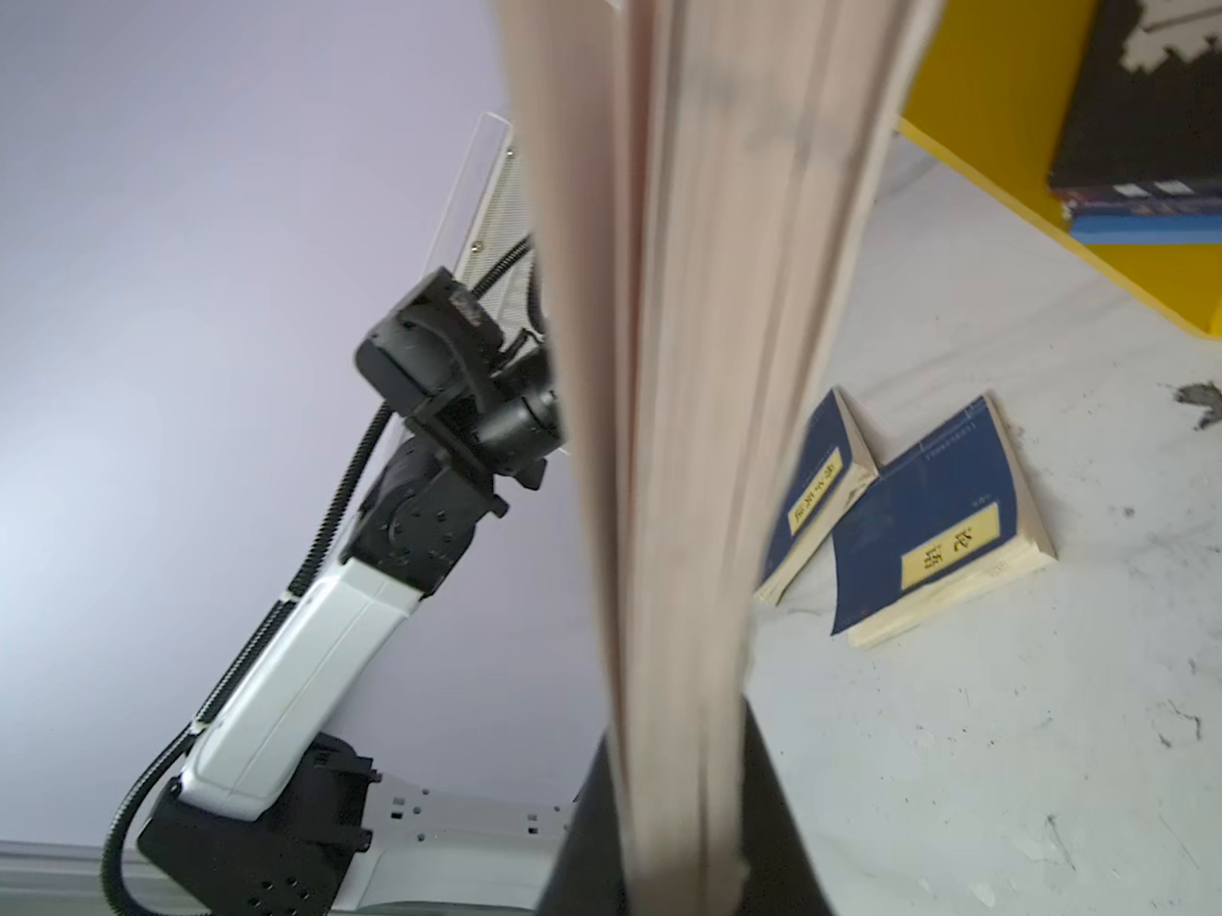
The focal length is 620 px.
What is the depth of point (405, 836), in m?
0.436
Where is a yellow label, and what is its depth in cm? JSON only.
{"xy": [939, 553], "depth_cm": 46.4}
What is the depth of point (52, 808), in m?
0.638
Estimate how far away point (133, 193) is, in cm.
62.1
